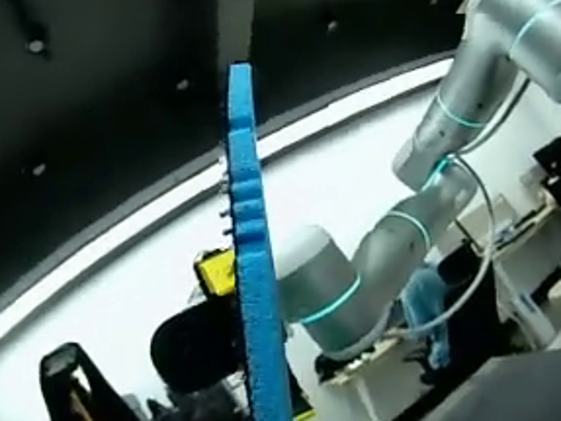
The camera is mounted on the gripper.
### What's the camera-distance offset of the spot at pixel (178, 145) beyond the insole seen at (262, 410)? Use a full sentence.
Compared with the insole seen at (262, 410), the spot at pixel (178, 145) is farther from the lens by 320cm.

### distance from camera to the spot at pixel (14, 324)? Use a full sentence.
The spot at pixel (14, 324) appears at a camera distance of 272cm.

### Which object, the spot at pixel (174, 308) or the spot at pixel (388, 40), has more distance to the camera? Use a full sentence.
Measured from the camera, the farther of the spot at pixel (174, 308) and the spot at pixel (388, 40) is the spot at pixel (388, 40).

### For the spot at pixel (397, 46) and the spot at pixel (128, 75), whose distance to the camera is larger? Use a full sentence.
Of the spot at pixel (397, 46) and the spot at pixel (128, 75), the more distant from the viewpoint is the spot at pixel (397, 46).

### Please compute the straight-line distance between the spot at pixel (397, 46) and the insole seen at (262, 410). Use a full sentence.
The actual distance between the spot at pixel (397, 46) and the insole seen at (262, 410) is close to 446cm.

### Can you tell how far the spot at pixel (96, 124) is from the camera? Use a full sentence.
The distance between the lens and the spot at pixel (96, 124) is 303cm.

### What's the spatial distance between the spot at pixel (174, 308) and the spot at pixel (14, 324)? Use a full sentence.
The straight-line distance between the spot at pixel (174, 308) and the spot at pixel (14, 324) is 136cm.

